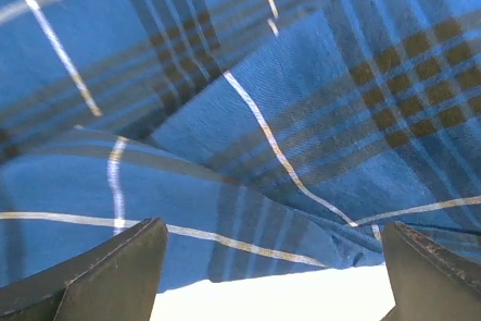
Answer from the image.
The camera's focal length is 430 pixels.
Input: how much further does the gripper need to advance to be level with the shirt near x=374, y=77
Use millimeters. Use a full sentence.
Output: The remaining forward travel before the fingers are even with the shirt near x=374, y=77 is 51 mm.
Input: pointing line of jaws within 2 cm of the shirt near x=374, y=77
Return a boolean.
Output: False
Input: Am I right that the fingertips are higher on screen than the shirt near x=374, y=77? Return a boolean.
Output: False.
